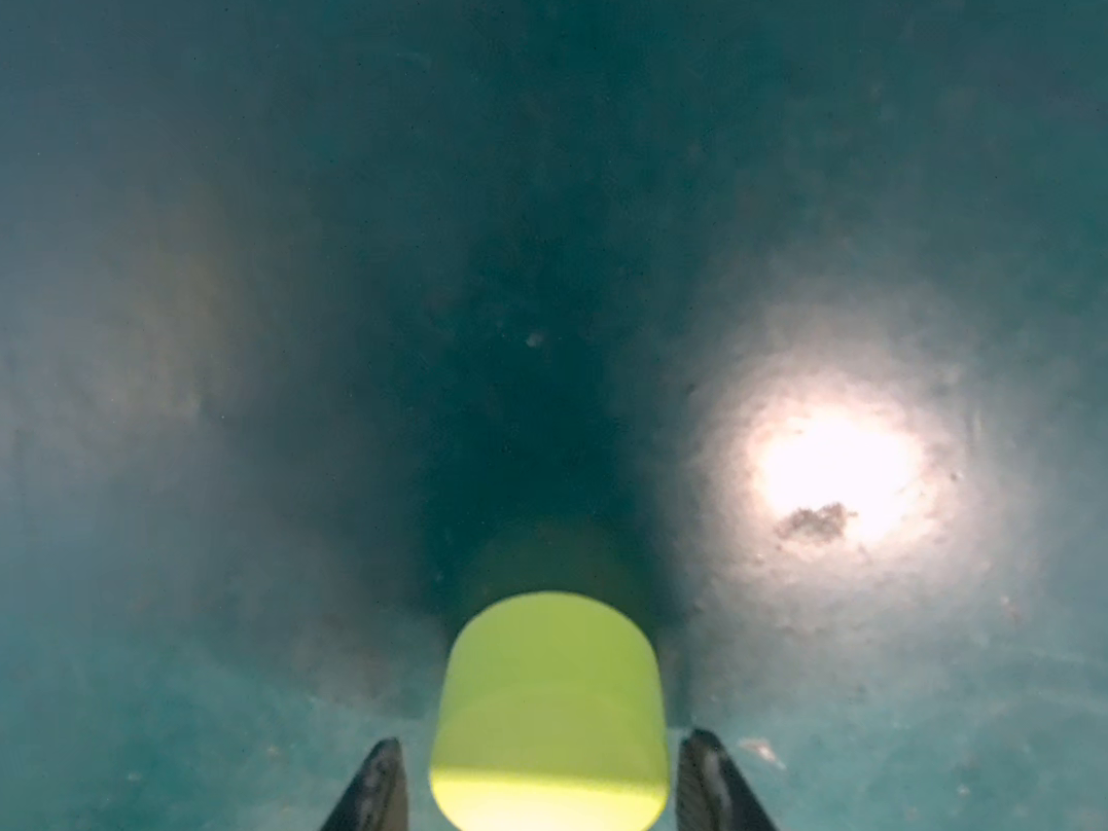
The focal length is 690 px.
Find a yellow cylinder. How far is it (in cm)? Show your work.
Position in the image: (548, 764)
Edge pixels: (438, 726), (664, 726)
Apparent size = 664 − 438 = 226 px
Actual size ≈ 2.8 cm
Distance from the camera = focal length × actual size / apparent size = 690 × 2.8 / 226 = 8.5 cm
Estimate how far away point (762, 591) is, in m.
0.092
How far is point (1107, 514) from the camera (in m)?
0.084
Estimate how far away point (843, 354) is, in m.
0.078
